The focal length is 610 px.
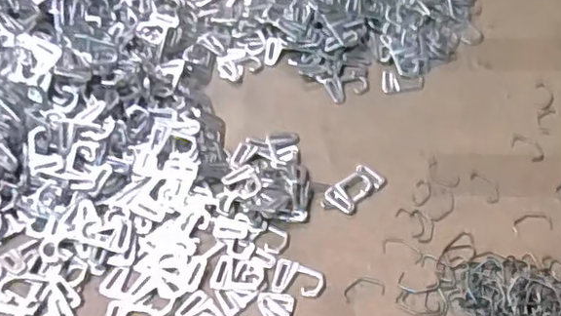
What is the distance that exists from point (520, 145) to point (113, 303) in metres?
0.388

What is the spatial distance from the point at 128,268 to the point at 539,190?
0.365 metres

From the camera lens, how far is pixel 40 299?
1.717 feet

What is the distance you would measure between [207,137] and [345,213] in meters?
0.154

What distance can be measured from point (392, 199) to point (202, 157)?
0.589ft

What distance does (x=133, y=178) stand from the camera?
1.888 ft

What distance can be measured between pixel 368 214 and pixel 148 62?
271mm

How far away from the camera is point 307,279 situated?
50.5 centimetres

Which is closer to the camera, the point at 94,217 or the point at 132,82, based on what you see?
the point at 94,217

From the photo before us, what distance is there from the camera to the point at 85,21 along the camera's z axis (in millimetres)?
682

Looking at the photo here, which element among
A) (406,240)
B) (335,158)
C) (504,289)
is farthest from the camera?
(335,158)

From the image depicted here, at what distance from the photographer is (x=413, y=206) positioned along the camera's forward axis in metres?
0.535

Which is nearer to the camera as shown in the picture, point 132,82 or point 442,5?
point 132,82

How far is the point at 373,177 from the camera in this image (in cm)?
55.4

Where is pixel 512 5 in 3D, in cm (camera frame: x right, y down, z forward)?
(26.5, -17.5, 68.2)

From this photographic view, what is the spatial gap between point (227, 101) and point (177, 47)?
0.087 meters

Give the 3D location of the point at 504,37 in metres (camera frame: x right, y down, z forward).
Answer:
(0.245, -0.132, 0.652)

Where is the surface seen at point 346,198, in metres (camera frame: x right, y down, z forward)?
(0.060, 0.036, 0.545)

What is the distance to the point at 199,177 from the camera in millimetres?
570

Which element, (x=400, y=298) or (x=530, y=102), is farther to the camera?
(x=530, y=102)

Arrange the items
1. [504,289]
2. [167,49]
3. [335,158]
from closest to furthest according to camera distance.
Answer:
[504,289], [335,158], [167,49]

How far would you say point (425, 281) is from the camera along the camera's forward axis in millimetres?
489

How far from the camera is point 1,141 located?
58.8 centimetres
